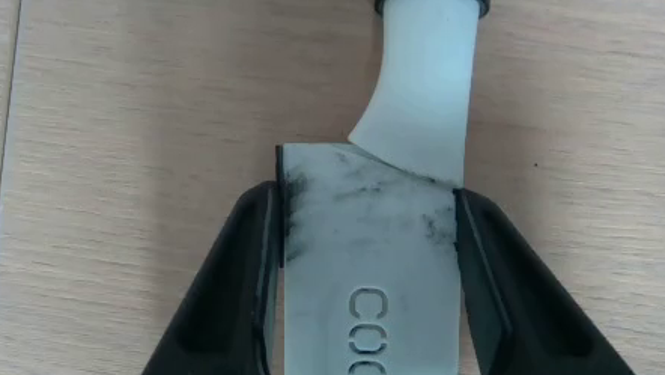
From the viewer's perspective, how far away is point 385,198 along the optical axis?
5.21 inches

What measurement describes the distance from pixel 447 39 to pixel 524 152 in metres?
0.040

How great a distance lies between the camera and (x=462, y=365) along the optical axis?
133mm

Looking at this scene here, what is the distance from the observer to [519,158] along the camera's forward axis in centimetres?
14.2

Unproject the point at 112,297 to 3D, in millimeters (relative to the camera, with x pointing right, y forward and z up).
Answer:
(-62, 136, -31)

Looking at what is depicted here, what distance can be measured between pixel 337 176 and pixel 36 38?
0.095 metres

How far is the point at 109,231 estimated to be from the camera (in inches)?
5.41

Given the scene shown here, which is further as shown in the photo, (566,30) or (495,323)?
(566,30)

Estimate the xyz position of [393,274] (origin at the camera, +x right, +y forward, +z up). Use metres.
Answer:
(0.016, 0.129, -0.023)

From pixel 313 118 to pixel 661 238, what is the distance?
107 millimetres

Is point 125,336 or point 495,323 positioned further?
point 125,336

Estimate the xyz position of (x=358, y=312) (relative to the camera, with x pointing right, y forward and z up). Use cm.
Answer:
(0.7, 12.8, -3.3)

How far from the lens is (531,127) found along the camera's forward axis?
0.144m

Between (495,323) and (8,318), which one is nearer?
(495,323)

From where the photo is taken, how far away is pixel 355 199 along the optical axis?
13.2 cm

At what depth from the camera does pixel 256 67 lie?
0.470 feet

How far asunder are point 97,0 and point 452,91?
10.4cm

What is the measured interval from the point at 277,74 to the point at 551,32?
8.1 cm

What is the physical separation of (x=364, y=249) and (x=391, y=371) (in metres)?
0.032

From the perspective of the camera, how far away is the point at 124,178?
0.139m

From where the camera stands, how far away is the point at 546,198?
14.2 centimetres
